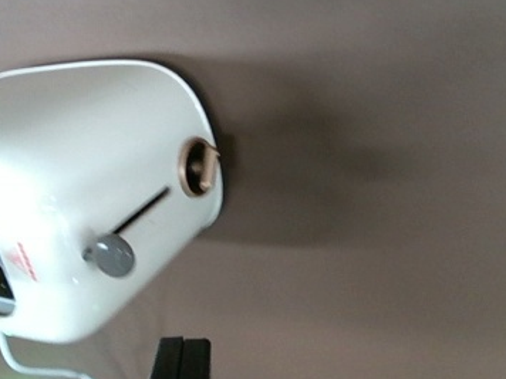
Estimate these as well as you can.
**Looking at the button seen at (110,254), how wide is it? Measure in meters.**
0.022 meters

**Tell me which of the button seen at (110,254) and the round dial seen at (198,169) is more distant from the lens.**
the round dial

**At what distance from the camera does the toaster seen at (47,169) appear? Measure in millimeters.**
272 millimeters

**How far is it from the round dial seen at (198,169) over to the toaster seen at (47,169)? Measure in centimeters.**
10.8 centimeters

